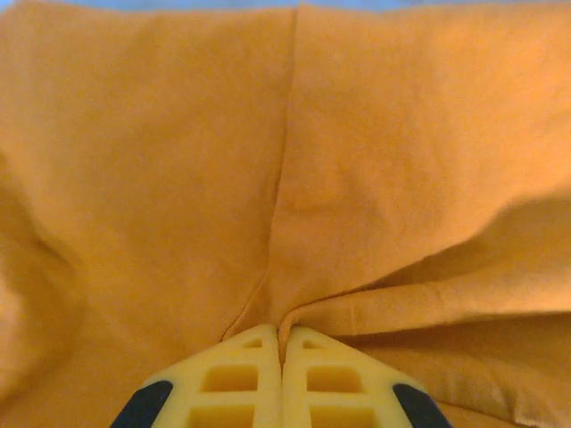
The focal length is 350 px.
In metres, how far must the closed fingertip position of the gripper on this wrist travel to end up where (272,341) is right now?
0.014

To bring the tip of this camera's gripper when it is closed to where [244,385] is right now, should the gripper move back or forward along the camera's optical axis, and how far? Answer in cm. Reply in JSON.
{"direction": "back", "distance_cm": 2.0}

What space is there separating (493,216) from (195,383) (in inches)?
3.85

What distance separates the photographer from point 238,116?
0.401ft

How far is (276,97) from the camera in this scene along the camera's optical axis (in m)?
0.121

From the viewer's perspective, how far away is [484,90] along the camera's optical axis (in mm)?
112

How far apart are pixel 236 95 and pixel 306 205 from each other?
0.045 meters

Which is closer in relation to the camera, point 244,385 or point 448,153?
point 244,385

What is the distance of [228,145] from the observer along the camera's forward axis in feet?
0.401

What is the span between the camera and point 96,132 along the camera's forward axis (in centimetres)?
12.1

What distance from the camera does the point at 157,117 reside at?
0.121 meters

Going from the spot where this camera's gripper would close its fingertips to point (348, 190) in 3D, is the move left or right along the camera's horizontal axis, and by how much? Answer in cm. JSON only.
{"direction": "right", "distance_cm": 2.2}

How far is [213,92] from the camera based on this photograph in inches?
4.80

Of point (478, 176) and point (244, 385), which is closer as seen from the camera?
point (244, 385)

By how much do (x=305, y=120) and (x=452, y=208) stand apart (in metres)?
0.055

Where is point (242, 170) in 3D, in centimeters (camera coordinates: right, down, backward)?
(-1.3, -1.6, -12.2)

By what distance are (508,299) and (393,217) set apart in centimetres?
4.1

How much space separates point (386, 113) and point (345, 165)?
2.1cm

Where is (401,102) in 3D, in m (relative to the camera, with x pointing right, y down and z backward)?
(0.040, -0.037, -0.114)

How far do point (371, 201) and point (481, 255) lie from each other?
38 mm

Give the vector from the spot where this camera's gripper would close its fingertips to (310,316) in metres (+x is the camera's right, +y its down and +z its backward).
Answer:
(0.008, -0.004, -0.012)

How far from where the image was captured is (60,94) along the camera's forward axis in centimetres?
12.2

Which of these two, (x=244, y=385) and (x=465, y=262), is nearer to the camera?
(x=244, y=385)

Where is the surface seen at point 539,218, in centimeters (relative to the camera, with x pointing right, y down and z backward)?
(8.1, 0.0, -10.9)

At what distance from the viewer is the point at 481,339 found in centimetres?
10.8
